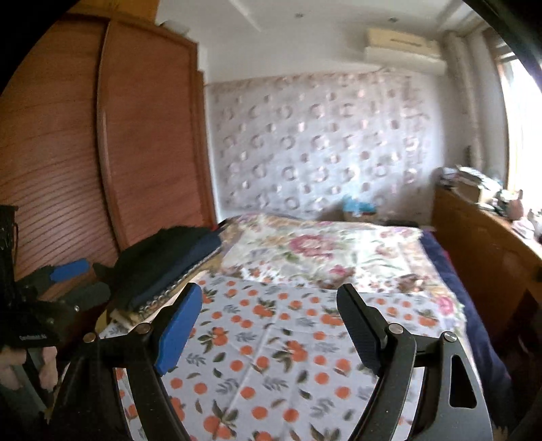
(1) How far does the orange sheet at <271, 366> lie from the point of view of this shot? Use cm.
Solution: about 31.6 centimetres
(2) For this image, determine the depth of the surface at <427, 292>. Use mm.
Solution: about 760 millimetres
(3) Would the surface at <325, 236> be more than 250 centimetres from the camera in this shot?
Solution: no
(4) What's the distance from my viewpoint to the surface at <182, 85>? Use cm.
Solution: about 89.6 centimetres
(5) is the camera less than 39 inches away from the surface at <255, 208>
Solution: no
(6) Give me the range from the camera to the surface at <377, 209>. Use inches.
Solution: about 73.6 inches
